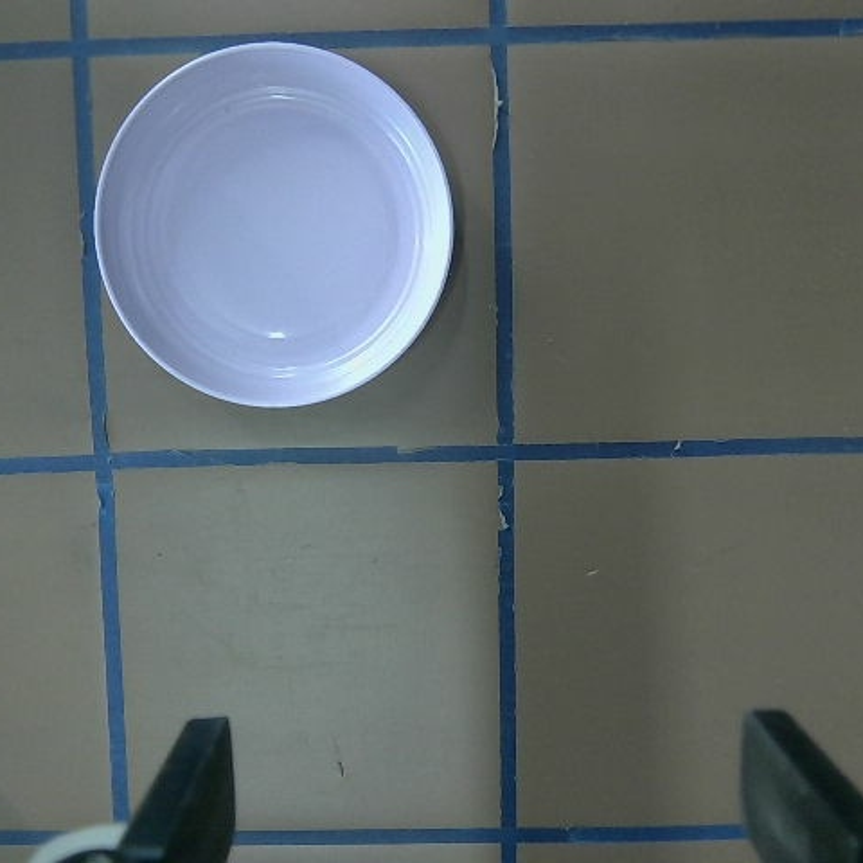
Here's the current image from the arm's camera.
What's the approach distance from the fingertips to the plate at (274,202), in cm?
34.6cm

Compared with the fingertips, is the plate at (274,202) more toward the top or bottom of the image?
top

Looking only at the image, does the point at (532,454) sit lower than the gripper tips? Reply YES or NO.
NO

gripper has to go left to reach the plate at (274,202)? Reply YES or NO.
YES

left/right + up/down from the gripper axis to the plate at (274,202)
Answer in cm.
left by 9.8cm; up by 15.5cm

